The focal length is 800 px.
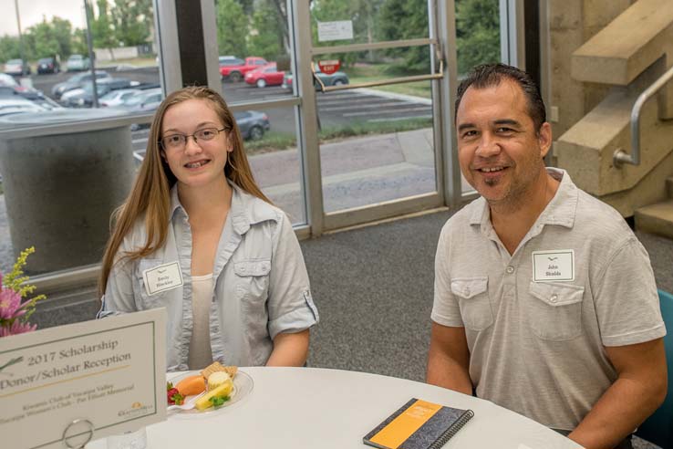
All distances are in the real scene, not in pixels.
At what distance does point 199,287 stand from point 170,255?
12 cm

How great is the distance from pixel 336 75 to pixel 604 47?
5.59 feet

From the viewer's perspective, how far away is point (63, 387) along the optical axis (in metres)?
1.23

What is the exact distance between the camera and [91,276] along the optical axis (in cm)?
468

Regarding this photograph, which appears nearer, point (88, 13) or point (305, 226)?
point (88, 13)

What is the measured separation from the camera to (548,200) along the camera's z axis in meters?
1.76

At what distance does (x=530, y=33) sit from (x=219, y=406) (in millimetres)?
4927

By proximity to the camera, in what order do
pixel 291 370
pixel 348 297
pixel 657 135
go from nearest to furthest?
pixel 291 370
pixel 348 297
pixel 657 135

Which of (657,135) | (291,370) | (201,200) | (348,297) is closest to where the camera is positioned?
(291,370)

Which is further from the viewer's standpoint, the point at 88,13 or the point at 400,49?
the point at 400,49

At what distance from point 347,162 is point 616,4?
212 cm

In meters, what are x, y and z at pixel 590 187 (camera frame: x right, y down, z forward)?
(1.54, -0.22, 4.88)

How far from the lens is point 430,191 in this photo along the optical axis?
5836mm

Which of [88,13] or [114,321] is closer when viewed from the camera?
[114,321]

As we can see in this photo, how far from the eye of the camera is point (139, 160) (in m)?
4.86

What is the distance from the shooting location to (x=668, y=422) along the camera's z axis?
1720mm

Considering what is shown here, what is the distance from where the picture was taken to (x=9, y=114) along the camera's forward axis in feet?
14.4

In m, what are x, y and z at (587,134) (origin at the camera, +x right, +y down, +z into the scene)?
(1.55, -0.55, 4.96)

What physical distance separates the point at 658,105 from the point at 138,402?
4.44m

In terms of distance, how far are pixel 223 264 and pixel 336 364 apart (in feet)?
4.82

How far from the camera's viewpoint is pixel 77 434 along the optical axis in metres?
1.25

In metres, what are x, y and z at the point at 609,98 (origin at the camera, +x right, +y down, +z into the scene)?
(1.78, -0.82, 5.24)

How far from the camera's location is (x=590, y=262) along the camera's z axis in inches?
65.5
